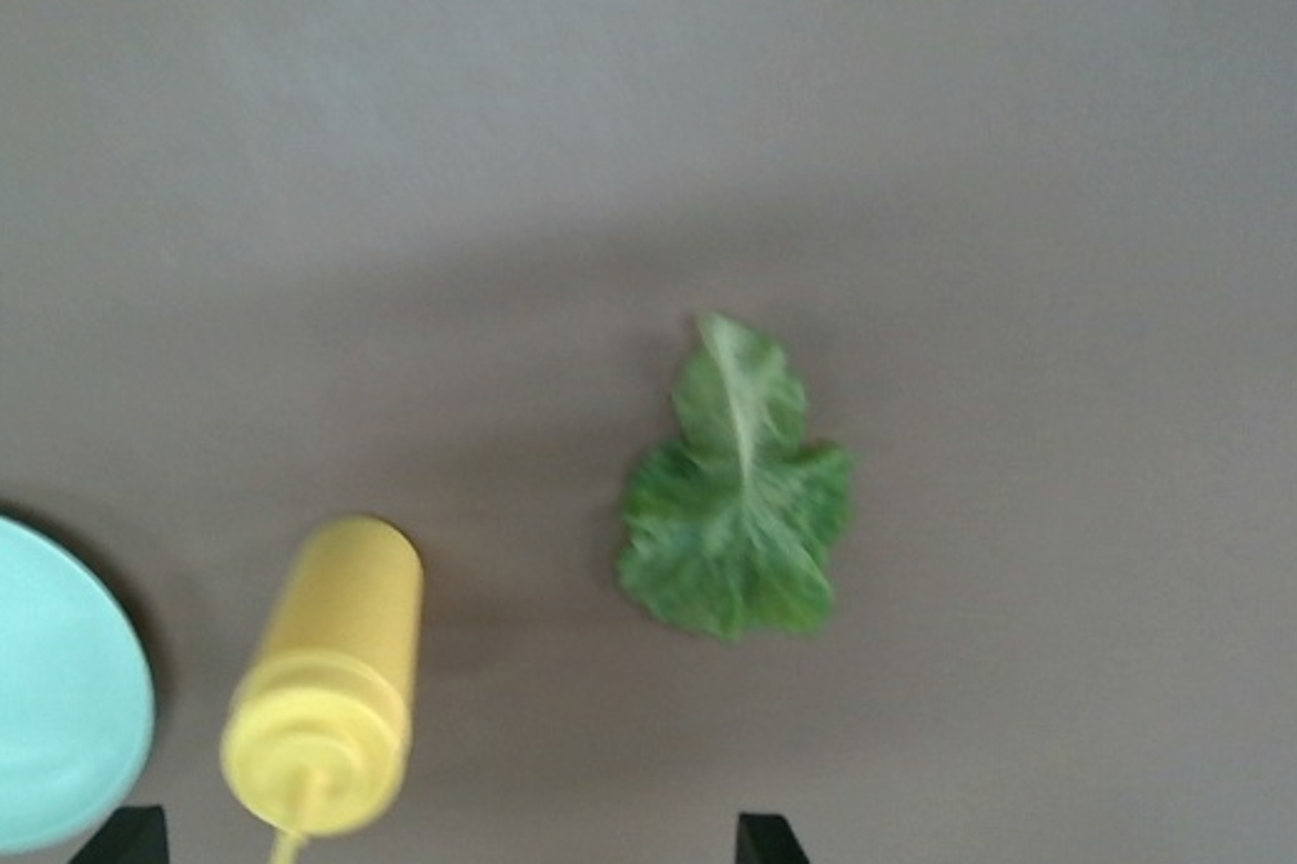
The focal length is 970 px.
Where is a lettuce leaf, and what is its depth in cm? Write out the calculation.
Position in the image: (733, 511)
Endpoints: (640, 462), (846, 499)
Apparent size = sqrt((846 - 640)^2 + (499 - 462)^2) = 209 px
True size ≈ 10.6 cm
Distance from the camera = focal length * true size / apparent size = 970 * 10.6 / 209 = 49.2 cm
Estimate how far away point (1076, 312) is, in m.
0.461
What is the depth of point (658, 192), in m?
0.438
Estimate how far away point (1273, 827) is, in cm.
56.6
